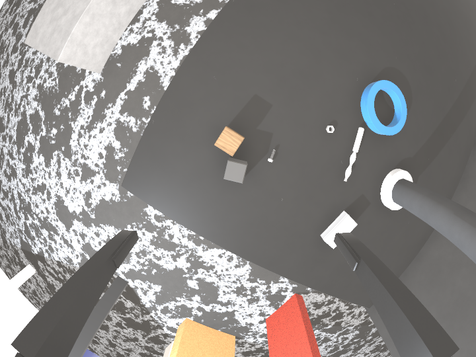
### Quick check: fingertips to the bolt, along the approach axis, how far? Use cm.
Roughly 25.0 cm ahead of the tips.

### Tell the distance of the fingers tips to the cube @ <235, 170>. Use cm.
22.5 cm, roughly.

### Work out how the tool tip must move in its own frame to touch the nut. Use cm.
Approximately 16.9 cm right, 4.4 cm up and 25.3 cm forward.

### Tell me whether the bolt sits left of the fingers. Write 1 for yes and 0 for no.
0

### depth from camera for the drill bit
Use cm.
33.3 cm from the camera.

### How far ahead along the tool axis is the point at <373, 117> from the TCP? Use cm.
It's 23.3 cm.

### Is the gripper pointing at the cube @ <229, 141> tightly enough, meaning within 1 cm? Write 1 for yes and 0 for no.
0

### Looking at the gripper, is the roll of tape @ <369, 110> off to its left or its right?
Should be right.

